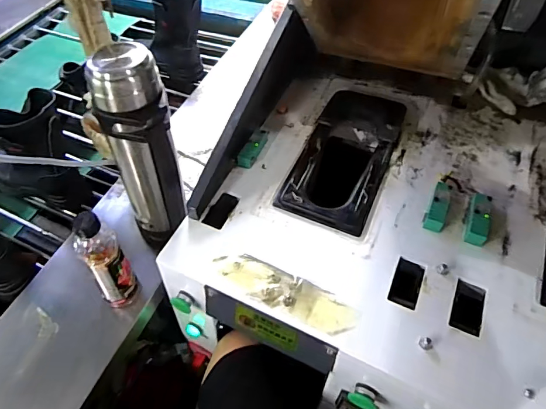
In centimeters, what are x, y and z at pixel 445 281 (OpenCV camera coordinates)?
(23.9, 10.7, 64.2)

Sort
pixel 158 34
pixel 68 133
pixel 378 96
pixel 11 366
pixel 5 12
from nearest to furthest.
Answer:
pixel 11 366, pixel 68 133, pixel 378 96, pixel 158 34, pixel 5 12

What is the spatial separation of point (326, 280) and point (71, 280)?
479 millimetres

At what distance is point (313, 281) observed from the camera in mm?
632

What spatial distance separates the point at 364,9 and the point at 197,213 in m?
0.494

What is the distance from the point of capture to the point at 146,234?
806mm

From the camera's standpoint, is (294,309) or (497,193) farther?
(497,193)

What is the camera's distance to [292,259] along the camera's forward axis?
656 millimetres

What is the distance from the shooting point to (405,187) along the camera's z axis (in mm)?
747

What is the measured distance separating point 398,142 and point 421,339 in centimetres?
36.8

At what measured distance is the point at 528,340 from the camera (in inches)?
23.61

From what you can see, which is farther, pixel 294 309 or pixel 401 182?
pixel 401 182

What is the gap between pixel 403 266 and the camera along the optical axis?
0.658m

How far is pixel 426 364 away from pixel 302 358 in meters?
0.165

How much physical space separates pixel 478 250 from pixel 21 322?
2.544 ft

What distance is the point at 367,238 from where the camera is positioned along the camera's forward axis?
0.681m

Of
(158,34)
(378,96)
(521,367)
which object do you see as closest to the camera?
(521,367)

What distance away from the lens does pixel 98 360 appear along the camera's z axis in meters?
0.678

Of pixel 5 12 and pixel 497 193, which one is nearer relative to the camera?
pixel 497 193

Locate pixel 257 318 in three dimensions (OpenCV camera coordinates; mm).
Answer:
(-26, 165, 622)

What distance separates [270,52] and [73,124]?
42.1 cm

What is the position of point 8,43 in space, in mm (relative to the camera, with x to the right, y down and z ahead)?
(-904, -552, 1288)

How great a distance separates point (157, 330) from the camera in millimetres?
1292
